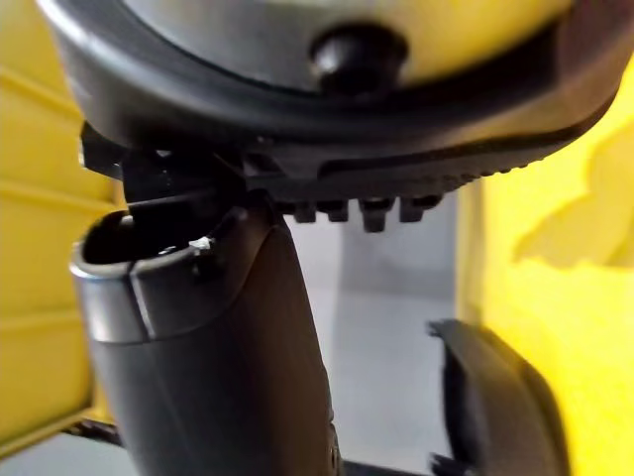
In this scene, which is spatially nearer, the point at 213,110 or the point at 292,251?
the point at 213,110

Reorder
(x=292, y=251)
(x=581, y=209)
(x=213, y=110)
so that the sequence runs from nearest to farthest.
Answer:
1. (x=213, y=110)
2. (x=292, y=251)
3. (x=581, y=209)

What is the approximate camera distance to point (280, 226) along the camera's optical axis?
7.1 centimetres

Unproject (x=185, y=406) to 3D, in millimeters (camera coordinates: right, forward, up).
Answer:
(-26, 57, -31)

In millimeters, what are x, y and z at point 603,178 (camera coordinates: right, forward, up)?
(104, 109, 23)

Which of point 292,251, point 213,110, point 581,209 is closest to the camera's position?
point 213,110

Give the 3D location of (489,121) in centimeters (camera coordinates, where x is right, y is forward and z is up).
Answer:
(3.3, 6.0, 2.4)

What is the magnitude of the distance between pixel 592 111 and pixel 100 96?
10.7cm

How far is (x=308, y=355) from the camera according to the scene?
3.09 inches

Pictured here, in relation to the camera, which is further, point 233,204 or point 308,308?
point 308,308

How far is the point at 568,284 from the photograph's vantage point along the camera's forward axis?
127 millimetres

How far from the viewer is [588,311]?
0.377ft

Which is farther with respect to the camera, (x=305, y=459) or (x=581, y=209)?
(x=581, y=209)

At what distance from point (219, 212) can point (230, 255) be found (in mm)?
12

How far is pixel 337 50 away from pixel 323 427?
89 mm

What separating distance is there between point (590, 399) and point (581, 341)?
0.021 metres

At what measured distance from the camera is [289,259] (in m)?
0.073

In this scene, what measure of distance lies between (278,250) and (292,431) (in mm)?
42

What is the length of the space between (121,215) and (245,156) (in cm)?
3.4

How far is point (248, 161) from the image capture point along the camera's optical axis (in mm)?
64

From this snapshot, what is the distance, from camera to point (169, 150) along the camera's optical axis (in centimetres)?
6.3

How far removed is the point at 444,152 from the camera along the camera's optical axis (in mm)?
66

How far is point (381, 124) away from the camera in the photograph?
0.198 ft
